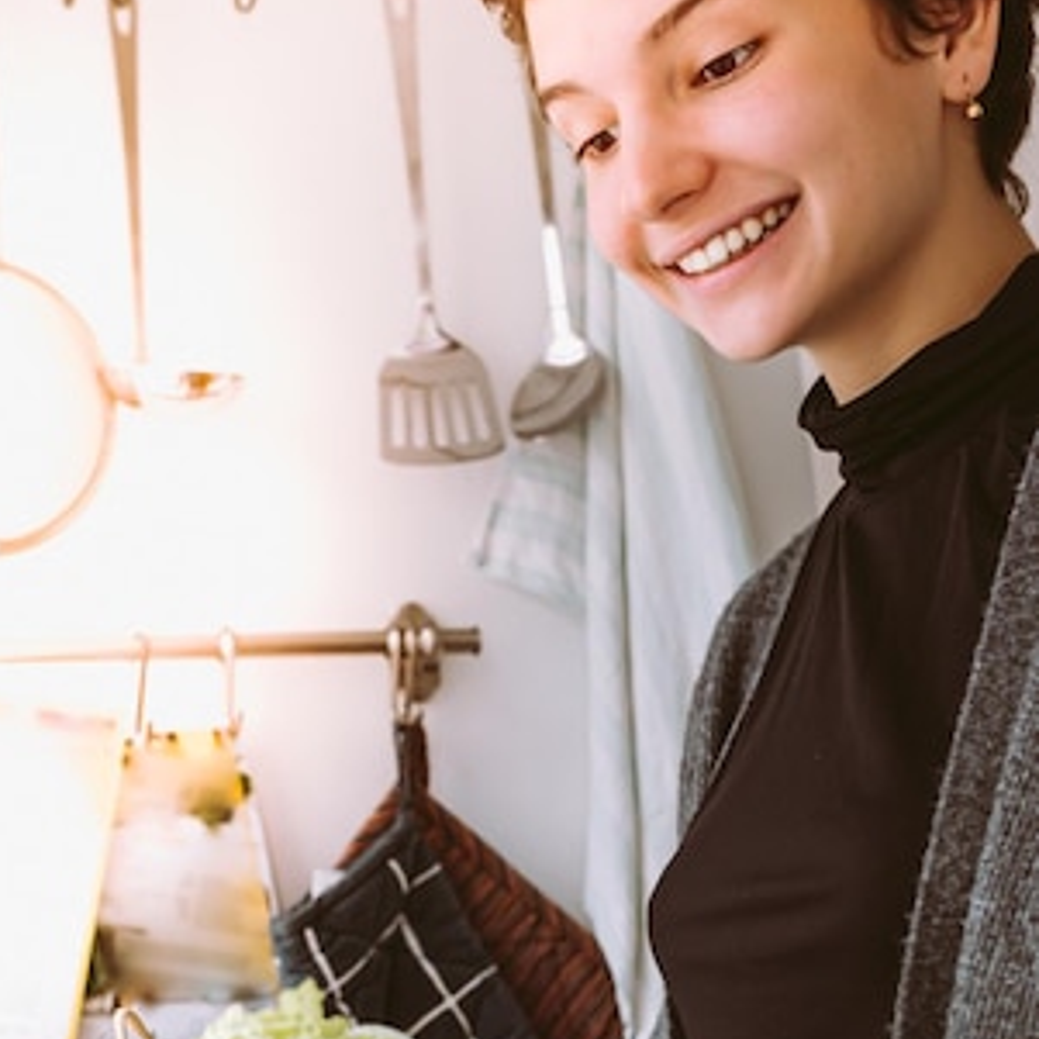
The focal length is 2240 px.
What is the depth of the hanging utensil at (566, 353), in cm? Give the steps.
Opposite edges: (529, 70), (513, 436)
Real size ≈ 33.2 cm
Size in pixels = √((529 - 513)² + (436 - 70)²) = 366 px
Depth = focal length × real size / size in pixels = 2240 × 33.2 / 366 = 203.2 cm
